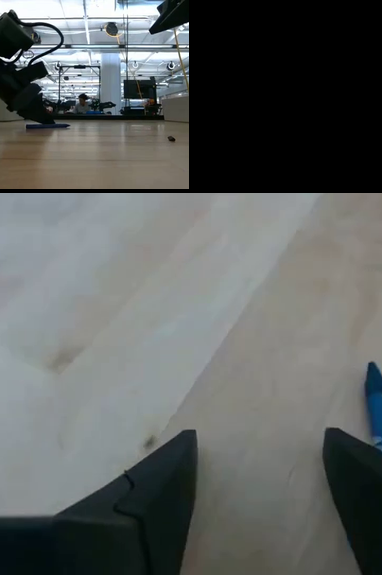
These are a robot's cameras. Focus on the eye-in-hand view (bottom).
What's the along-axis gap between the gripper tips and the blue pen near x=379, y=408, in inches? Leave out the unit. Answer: 0.2
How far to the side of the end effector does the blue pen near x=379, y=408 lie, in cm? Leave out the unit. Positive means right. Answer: 3.8
